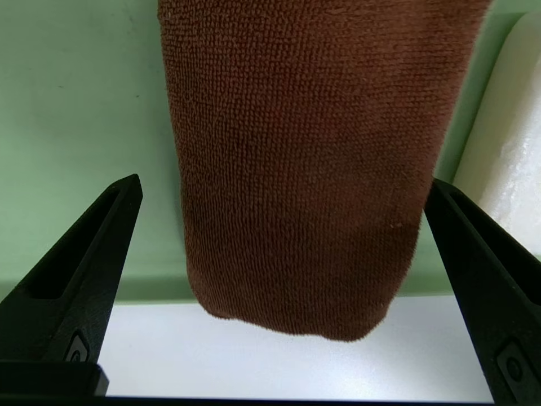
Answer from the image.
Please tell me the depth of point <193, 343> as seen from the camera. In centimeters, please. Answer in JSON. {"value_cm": 20.7}
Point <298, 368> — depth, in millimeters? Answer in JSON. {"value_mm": 220}
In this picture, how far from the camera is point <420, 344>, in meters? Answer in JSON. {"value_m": 0.213}
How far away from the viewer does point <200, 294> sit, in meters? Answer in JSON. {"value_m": 0.135}
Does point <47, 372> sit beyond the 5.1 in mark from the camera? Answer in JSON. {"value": false}
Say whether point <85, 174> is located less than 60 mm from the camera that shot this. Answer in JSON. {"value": false}
